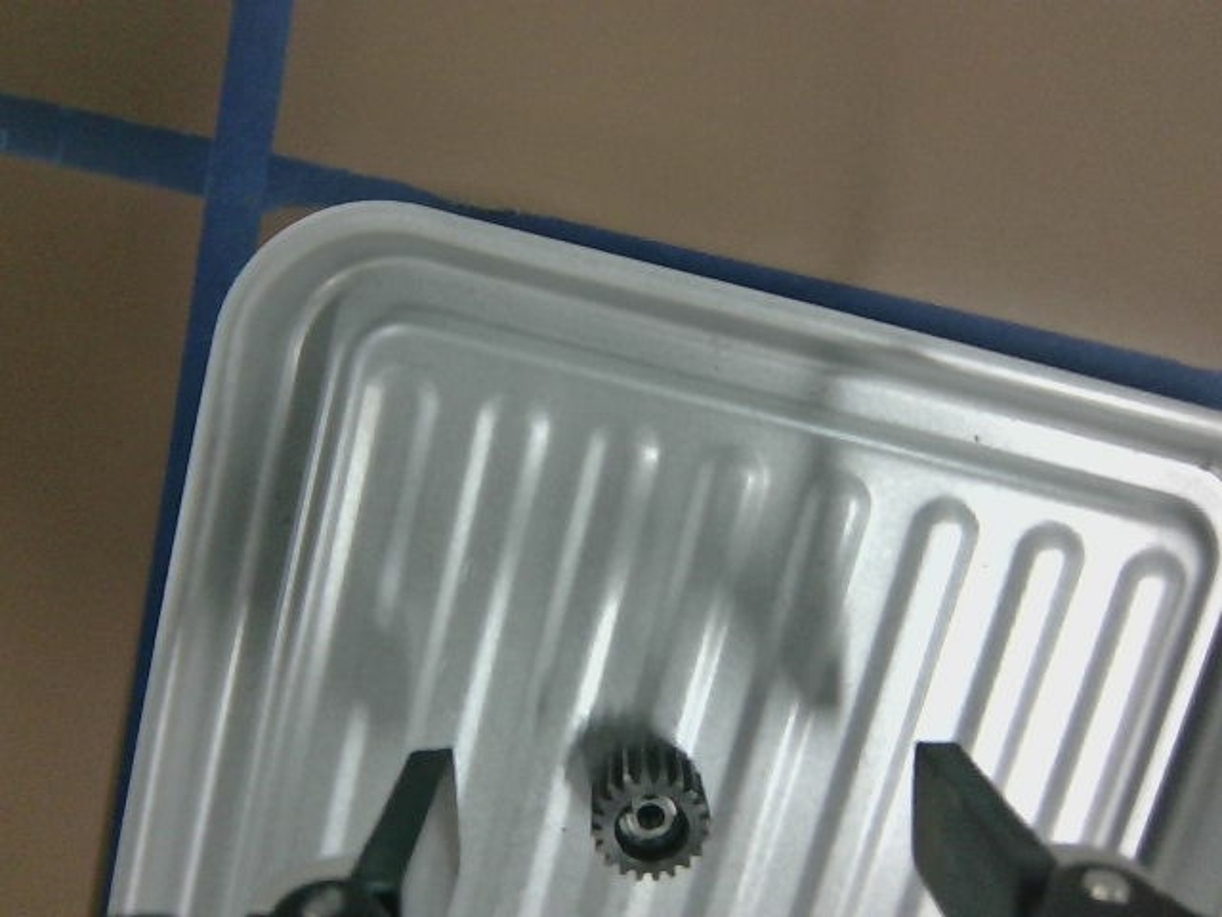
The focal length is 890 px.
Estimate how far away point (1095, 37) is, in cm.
15.1
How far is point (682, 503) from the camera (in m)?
0.161
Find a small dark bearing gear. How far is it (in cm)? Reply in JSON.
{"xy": [652, 807], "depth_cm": 16.2}
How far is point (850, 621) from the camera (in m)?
0.164
